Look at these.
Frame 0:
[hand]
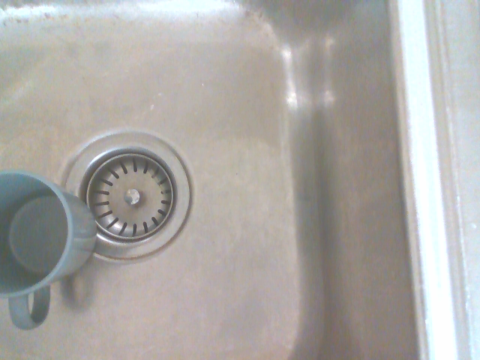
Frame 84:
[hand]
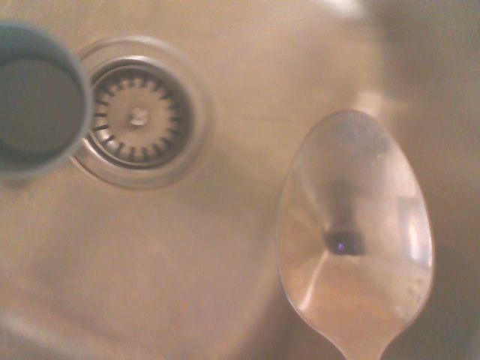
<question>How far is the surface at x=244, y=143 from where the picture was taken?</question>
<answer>33.7 cm</answer>
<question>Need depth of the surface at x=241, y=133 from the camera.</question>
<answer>33.7 cm</answer>
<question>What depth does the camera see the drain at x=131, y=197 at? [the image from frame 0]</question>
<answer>38.4 cm</answer>
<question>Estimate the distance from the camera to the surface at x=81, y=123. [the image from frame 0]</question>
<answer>39.0 cm</answer>
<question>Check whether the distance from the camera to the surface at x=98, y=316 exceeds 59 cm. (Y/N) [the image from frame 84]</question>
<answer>N</answer>
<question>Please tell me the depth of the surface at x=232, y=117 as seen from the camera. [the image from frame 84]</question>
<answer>33.6 cm</answer>
